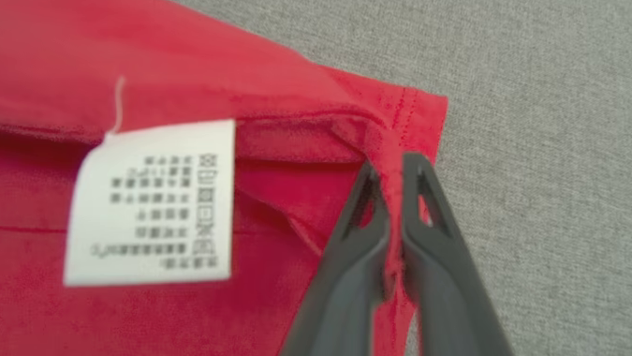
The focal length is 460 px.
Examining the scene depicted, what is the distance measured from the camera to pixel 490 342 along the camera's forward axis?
0.06m

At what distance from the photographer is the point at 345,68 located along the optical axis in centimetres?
17.5

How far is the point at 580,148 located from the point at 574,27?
70 millimetres

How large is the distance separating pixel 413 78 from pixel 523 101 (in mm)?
49

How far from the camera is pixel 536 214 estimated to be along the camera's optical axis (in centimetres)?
16.4

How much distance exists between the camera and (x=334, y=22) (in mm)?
184

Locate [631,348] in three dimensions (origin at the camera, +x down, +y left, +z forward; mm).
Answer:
(59, -108, 151)

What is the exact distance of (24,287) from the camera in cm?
12.8

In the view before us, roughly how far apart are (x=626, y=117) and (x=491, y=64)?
0.221 ft

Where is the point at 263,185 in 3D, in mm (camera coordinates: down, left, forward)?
(2, 14, 131)

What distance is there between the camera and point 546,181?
0.17 m

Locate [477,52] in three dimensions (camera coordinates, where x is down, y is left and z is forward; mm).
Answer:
(-54, -70, 189)

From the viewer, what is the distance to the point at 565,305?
0.15 metres

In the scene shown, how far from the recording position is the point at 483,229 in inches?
6.26

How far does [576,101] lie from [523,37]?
0.04 m

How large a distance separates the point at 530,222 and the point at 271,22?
0.12 meters

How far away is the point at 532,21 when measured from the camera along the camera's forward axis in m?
0.20

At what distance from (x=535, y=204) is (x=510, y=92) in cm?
5.0

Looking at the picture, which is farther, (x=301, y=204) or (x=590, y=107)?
(x=590, y=107)
